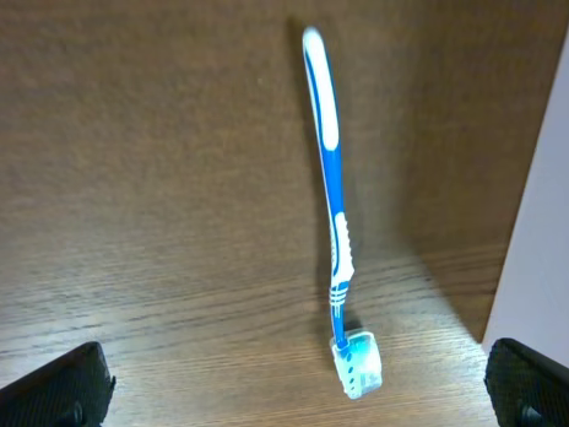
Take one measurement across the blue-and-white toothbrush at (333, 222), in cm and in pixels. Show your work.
Actual size ≈ 18.3 cm
Endpoints: (303, 42), (362, 394)
Apparent size = √((362 − 303)² + (394 − 42)²) = 357 px
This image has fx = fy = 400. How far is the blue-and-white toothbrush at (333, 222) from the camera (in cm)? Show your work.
Distance from the camera = focal length × actual size / apparent size = 400 × 18.3 / 357 = 20.5 cm
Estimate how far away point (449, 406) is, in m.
0.255
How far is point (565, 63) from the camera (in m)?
0.174
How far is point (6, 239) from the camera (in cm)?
19.3
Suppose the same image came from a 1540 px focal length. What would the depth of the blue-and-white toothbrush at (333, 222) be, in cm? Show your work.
Distance from the camera = focal length × actual size / apparent size = 1540 × 18.3 / 357 = 78.9 cm
